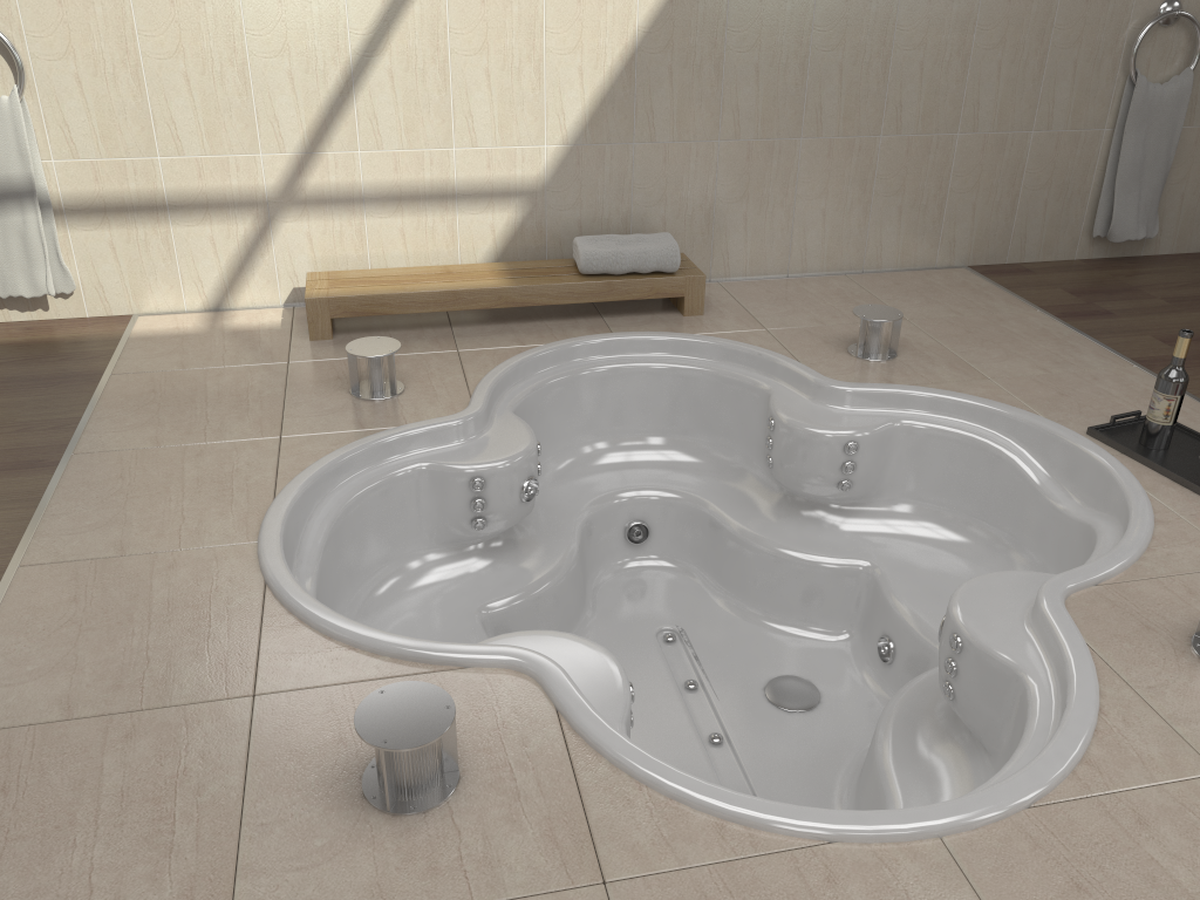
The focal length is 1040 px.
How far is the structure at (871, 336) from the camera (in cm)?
317.9
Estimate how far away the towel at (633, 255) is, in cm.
346.0
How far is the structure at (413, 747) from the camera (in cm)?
158.0
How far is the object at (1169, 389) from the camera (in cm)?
258.6
